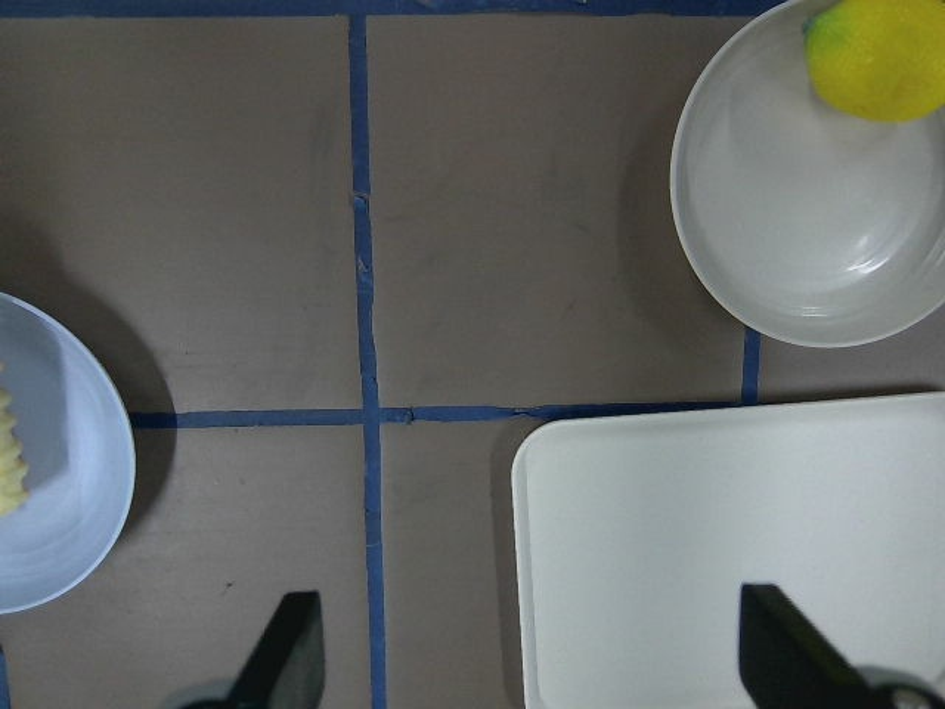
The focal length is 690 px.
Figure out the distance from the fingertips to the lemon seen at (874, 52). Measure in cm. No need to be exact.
34
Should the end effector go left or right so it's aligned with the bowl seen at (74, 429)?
left
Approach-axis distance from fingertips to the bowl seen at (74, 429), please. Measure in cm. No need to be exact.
26
